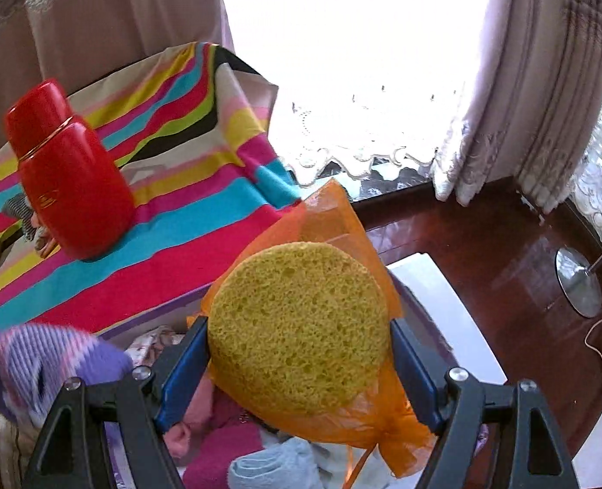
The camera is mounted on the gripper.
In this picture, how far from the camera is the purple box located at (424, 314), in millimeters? 209 mm
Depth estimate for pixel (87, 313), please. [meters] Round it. 0.23 m
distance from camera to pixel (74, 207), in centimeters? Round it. 22 cm
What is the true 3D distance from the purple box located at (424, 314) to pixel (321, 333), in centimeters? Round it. 15 cm
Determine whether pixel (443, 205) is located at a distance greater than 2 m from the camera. no
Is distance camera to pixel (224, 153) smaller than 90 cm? yes
